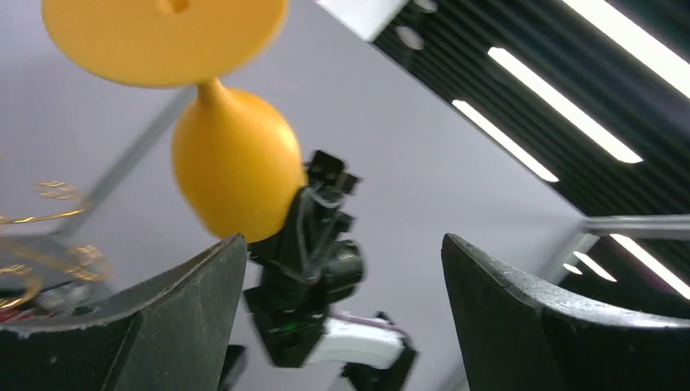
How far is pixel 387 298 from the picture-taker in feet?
2.91

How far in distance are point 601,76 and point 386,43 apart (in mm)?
1773

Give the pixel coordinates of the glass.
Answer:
[232, 175]

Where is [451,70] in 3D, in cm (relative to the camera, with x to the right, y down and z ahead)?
(86.7, -108.4, 301.1)

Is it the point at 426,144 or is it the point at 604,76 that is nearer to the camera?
the point at 426,144

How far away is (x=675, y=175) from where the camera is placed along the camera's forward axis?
206.1 centimetres

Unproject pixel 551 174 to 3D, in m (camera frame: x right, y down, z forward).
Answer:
(1.728, -0.189, 3.004)

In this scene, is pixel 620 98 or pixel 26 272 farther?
pixel 620 98

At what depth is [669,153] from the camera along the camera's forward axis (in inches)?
78.77

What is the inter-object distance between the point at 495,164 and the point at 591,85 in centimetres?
174.0

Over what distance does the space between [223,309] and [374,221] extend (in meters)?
0.80

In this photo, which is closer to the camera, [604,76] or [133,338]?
[133,338]

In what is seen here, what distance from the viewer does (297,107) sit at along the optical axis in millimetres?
950

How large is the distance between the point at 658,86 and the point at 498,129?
4.410 feet

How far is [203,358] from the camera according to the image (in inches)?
3.99

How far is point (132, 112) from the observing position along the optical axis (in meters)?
0.87

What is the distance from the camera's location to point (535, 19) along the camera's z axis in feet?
6.98

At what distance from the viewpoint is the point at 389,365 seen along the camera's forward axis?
1.775 ft
